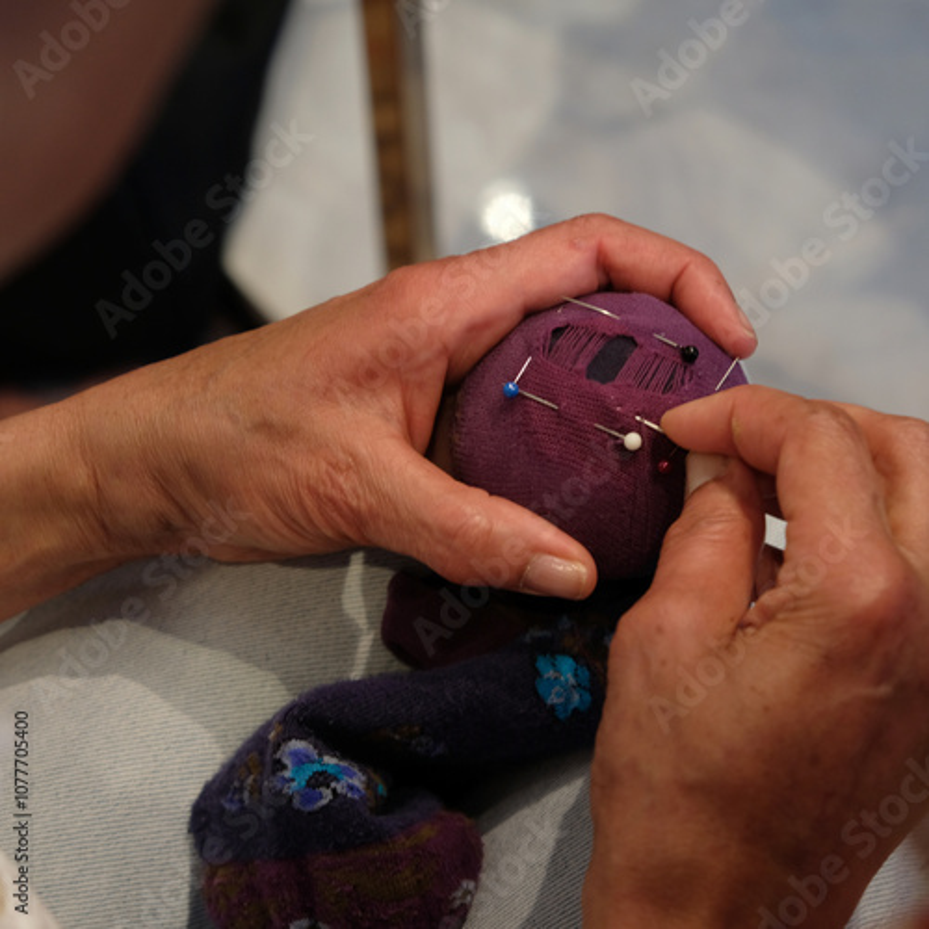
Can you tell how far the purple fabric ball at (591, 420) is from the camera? 340 mm
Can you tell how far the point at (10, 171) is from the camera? 461 mm
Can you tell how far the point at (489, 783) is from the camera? 368 mm
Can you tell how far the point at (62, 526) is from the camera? 390 mm
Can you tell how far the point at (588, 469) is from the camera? 340 mm
